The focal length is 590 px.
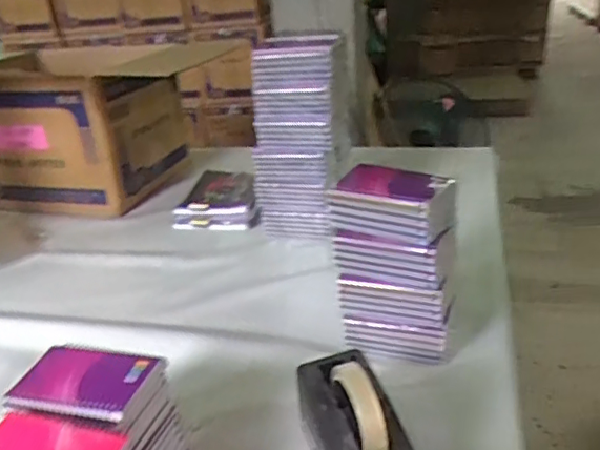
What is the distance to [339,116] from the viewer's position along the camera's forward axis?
109.7 centimetres

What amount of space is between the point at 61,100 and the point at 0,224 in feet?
1.082

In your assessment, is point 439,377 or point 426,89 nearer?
point 439,377

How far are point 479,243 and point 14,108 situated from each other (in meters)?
0.890

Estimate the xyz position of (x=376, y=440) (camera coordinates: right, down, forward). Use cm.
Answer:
(6.8, 19.2, 53.0)

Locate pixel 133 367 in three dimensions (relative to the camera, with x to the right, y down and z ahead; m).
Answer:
(-0.161, 0.138, 0.574)

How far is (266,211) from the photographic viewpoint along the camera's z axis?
1.046 m

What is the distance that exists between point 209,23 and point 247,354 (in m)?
1.518

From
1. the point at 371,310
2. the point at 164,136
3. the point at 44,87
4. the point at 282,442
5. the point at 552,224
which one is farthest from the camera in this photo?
the point at 552,224

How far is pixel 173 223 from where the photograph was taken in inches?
45.01

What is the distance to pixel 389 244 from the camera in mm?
683

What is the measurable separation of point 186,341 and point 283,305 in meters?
0.159

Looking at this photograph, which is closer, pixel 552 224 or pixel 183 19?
pixel 183 19

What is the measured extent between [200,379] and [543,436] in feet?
3.883

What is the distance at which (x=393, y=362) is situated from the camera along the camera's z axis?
2.429ft

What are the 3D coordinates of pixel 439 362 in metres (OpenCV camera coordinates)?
(0.170, 0.167, 0.726)

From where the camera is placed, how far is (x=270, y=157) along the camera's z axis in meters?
1.004

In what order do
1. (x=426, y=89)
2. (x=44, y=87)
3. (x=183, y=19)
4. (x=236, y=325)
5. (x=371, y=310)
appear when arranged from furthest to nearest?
(x=426, y=89)
(x=183, y=19)
(x=44, y=87)
(x=236, y=325)
(x=371, y=310)

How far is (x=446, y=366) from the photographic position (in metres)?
0.720

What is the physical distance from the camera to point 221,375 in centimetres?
76.3

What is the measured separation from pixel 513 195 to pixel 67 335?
2263mm

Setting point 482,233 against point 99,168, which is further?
point 99,168

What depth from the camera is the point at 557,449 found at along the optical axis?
5.083ft
